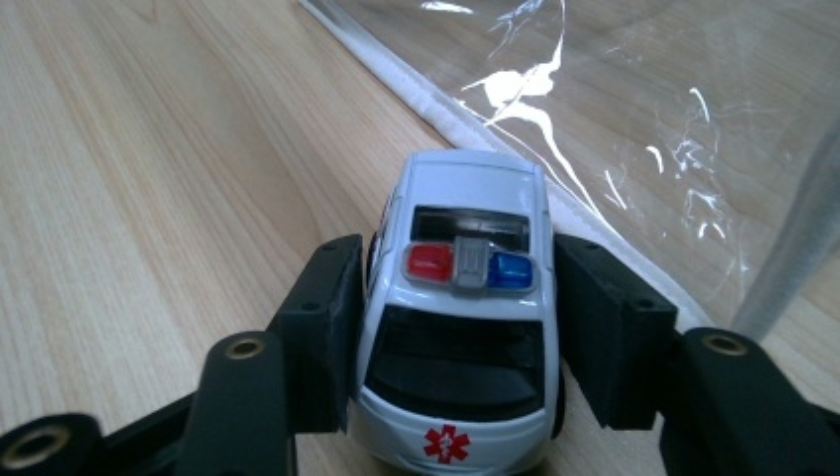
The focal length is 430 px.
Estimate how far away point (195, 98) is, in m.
0.15
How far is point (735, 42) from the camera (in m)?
0.17
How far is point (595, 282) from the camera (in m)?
0.07
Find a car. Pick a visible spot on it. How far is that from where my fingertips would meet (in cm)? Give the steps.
Where the fingertips would meet: pixel (453, 270), depth: about 11.2 cm
Car: pixel (456, 393), depth: about 7.2 cm
Ahead = object depth - fingertip depth = 7.2 - 11.2 = -4.0 cm
Right of the fingertips: about -0.3 cm
Down from the fingertips: about 1.8 cm
Straight-line distance = sqrt(ahead^2 + right^2 + down^2) = sqrt((-4.0)^2 + (-0.3)^2 + 1.8^2) = 4.4 cm
